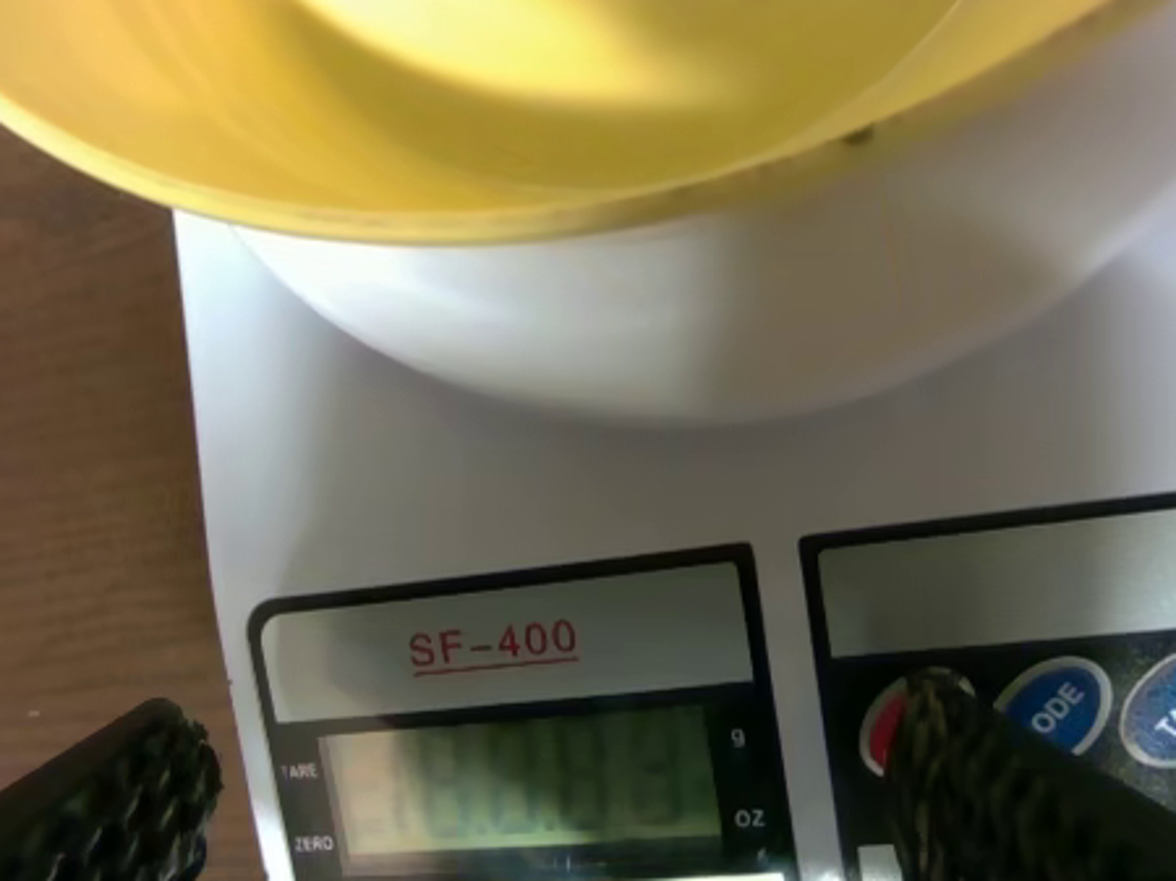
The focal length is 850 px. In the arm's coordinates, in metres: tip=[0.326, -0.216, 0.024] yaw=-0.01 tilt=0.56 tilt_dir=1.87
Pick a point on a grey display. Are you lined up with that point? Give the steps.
Grey display: at (529, 777)
Spot straight below the gripper: (559, 718)
Error right in the picture ≈ -0.005 m
Error up in the picture ≈ -0.008 m
Picture right, in the arm's axes = (cos(yaw), sin(yaw)) = (cos(-0.01), sin(-0.01)) = (1.000, -0.010)
Picture up, in the arm's axes = (-sin(yaw), cos(yaw)) = (0.010, 1.000)
Move = error right * picture right + error up * picture up = -0.005 * (1.000, -0.010) + (-0.008) * (0.010, 1.000) = (-0.005, -0.008) m
Target = tip + move = (0.326, -0.216) + (-0.005, -0.008) = (0.321, -0.224) m
Distance to move = sqrt((-0.005)^2 + (-0.008)^2) = 0.009 m
Lined up (within 0.02 m)? 0.009 < 0.02, so yes
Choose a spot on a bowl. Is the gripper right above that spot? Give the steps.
Bowl: at (411, 105)
Spot straight below the gripper: (559, 718)
Error right in the picture ≈ -0.015 m
Error up in the picture ≈ 0.072 m
Picture right, in the arm's axes = (cos(yaw), sin(yaw)) = (cos(-0.01), sin(-0.01)) = (1.000, -0.010)
Picture up, in the arm's axes = (-sin(yaw), cos(yaw)) = (0.010, 1.000)
Move = error right * picture right + error up * picture up = -0.015 * (1.000, -0.010) + 0.072 * (0.010, 1.000) = (-0.014, 0.072) m
Target = tip + move = (0.326, -0.216) + (-0.014, 0.072) = (0.312, -0.144) m
Distance to move = sqrt((-0.014)^2 + 0.072^2) = 0.073 m
Lined up (within 0.02 m)? 0.073 >= 0.02, so no
